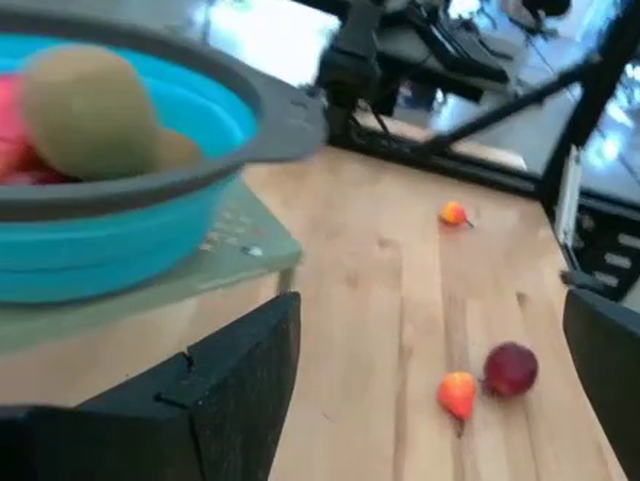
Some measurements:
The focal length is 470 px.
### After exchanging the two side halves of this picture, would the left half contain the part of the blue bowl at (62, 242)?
no

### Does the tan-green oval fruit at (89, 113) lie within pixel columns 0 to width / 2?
yes

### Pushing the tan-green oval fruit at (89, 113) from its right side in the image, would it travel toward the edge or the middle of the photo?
the edge

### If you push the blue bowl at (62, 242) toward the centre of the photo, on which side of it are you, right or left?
left

